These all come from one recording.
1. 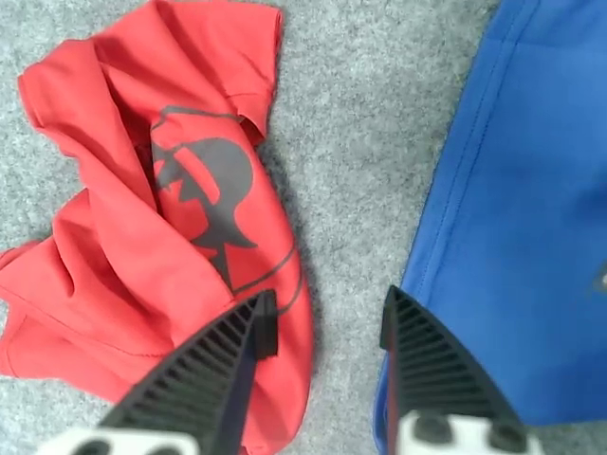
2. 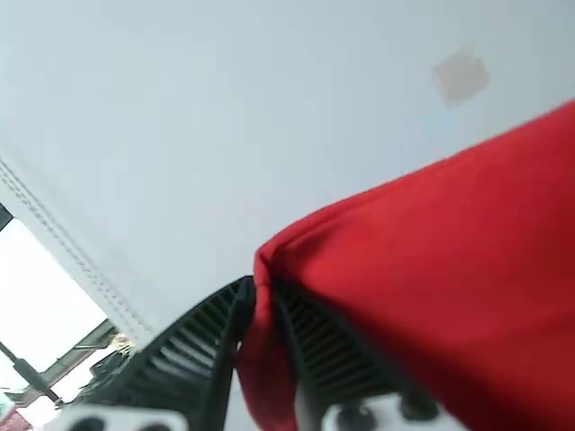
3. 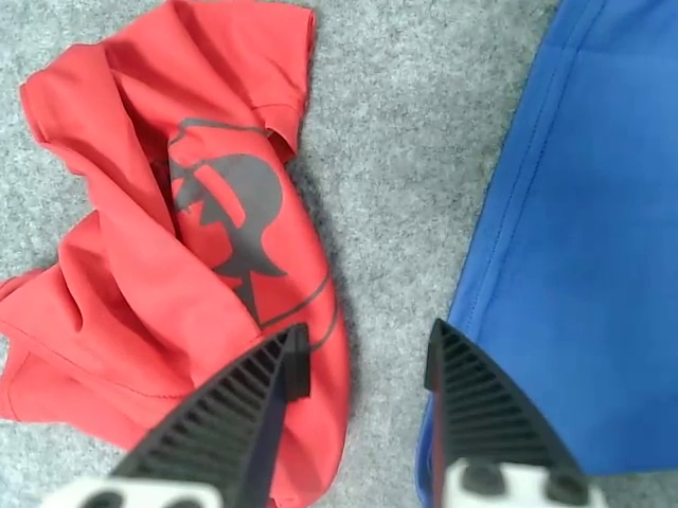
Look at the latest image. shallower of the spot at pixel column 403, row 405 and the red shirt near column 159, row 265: the red shirt near column 159, row 265
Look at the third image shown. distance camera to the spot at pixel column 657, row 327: 22.7 cm
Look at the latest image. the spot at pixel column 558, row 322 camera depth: 23.0 cm
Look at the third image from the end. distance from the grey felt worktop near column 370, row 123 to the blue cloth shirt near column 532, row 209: 9.7 cm
